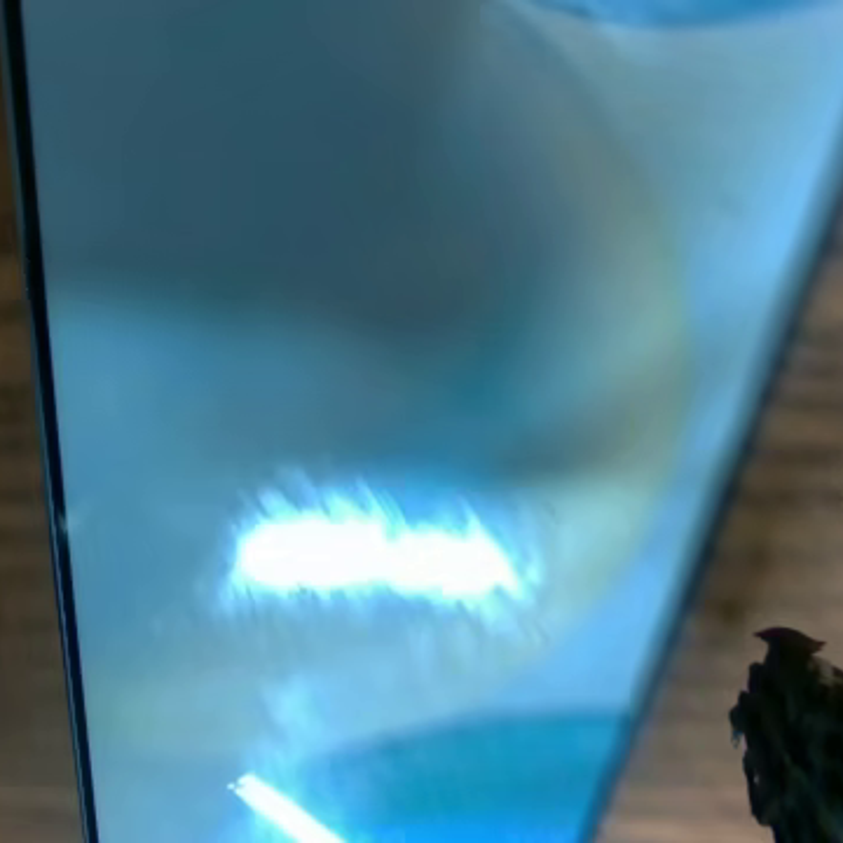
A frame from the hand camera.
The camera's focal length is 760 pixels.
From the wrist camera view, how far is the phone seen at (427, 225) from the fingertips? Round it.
approx. 2 inches

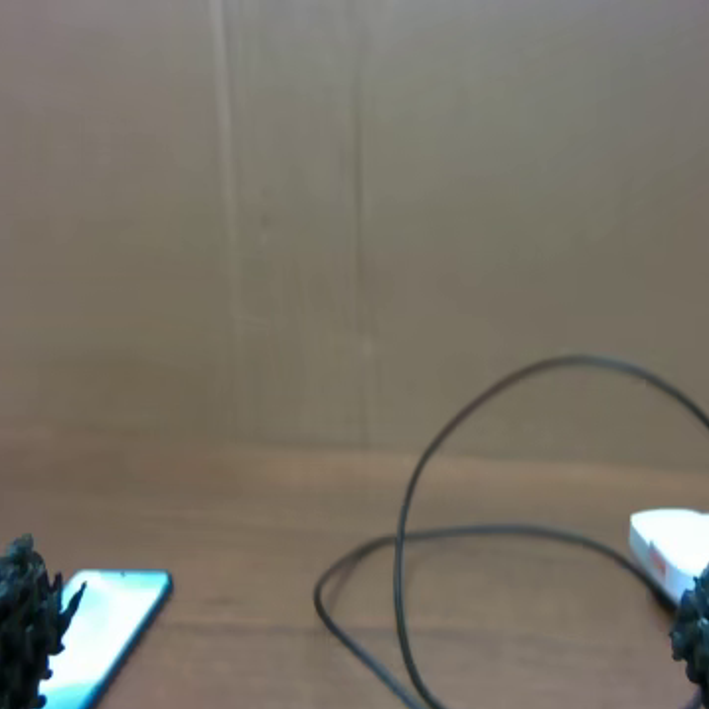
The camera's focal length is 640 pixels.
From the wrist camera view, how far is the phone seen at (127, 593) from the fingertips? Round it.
approx. 16 inches

